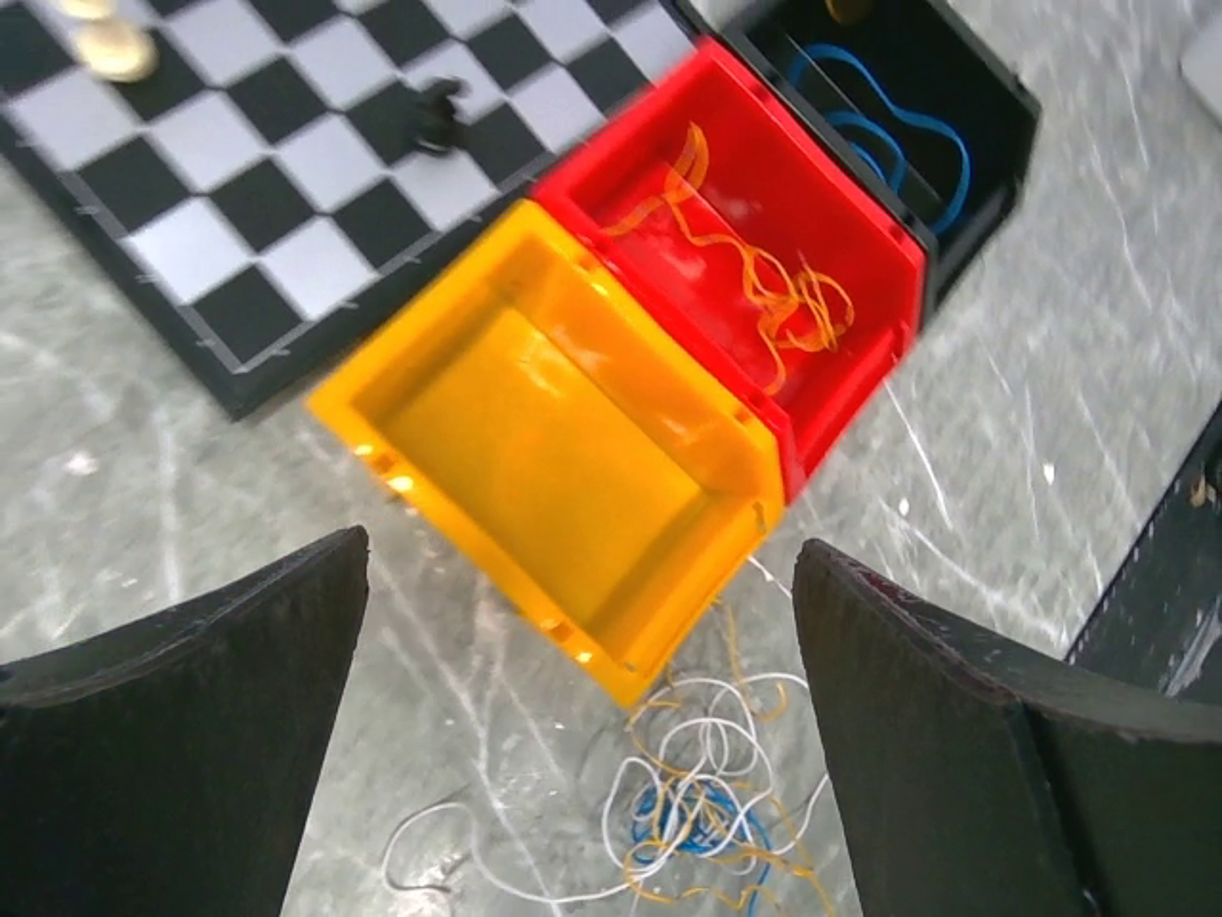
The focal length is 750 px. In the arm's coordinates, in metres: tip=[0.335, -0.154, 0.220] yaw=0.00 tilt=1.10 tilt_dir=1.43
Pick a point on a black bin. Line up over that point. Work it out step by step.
Black bin: pixel (909, 48)
Spot straight below the gripper: (502, 579)
Gap right in the image ≈ 0.208 m
Gap up in the image ≈ 0.284 m
Image right, in the arm's axes = (cos(yaw), sin(yaw)) = (cos(0.00), sin(0.00)) = (1.000, 0.000)
Image up, in the arm's axes = (-sin(yaw), cos(yaw)) = (0.000, 1.000)
Move = gap right × image right + gap up × image up = 0.208 × (1.000, 0.000) + 0.284 × (0.000, 1.000) = (0.208, 0.284) m
New position = tip + move = (0.335, -0.154) + (0.208, 0.284) = (0.543, 0.130) m
Length of the move = √(0.208² + 0.284²) = 0.352 m
Already lined up (within 0.02 m)? 0.352 ≥ 0.02, so no
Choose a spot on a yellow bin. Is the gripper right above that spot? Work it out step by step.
Yellow bin: pixel (520, 402)
Spot straight below the gripper: (502, 579)
Gap right in the image ≈ 0.014 m
Gap up in the image ≈ 0.087 m
Image right, in the arm's axes = (cos(yaw), sin(yaw)) = (cos(0.00), sin(0.00)) = (1.000, 0.000)
Image up, in the arm's axes = (-sin(yaw), cos(yaw)) = (0.000, 1.000)
Move = gap right × image right + gap up × image up = 0.014 × (1.000, 0.000) + 0.087 × (0.000, 1.000) = (0.014, 0.087) m
New position = tip + move = (0.335, -0.154) + (0.014, 0.087) = (0.349, -0.067) m
Length of the move = √(0.014² + 0.087²) = 0.088 m
Lined up (within 0.02 m)? 0.088 ≥ 0.02, so no
